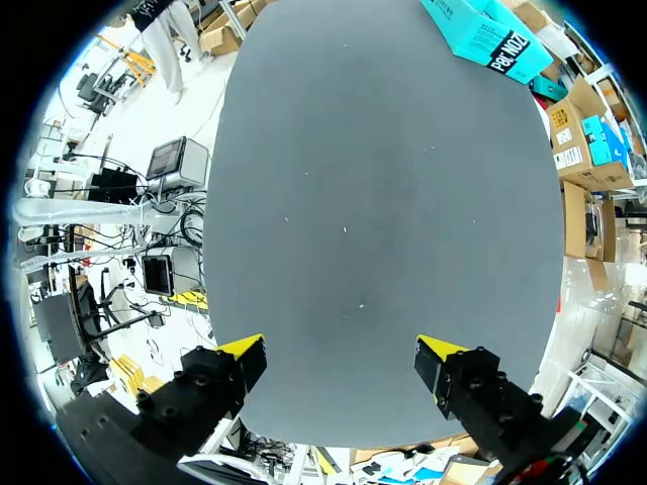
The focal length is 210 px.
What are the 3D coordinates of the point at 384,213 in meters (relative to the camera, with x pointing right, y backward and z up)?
(0.063, -0.273, 0.060)

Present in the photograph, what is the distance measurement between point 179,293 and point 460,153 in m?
1.137

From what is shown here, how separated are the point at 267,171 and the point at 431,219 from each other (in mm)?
242

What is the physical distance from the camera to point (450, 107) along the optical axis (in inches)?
9.88

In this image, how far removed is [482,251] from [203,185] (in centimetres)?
121.4

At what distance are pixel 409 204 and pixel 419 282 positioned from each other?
10.7 centimetres

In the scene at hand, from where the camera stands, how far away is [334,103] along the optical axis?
0.263 metres

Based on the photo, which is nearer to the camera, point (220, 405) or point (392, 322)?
point (220, 405)

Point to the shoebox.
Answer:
(486, 36)

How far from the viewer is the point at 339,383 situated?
0.298 m

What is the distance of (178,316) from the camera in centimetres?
116.3

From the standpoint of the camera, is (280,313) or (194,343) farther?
(194,343)

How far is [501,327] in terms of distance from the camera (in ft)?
0.904

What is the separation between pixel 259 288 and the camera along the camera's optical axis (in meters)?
0.293

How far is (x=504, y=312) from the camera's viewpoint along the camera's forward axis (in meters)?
0.273

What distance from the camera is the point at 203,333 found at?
1129 millimetres

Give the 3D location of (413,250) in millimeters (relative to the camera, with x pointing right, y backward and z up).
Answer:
(103, -275, 12)

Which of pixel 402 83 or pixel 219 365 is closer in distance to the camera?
pixel 219 365
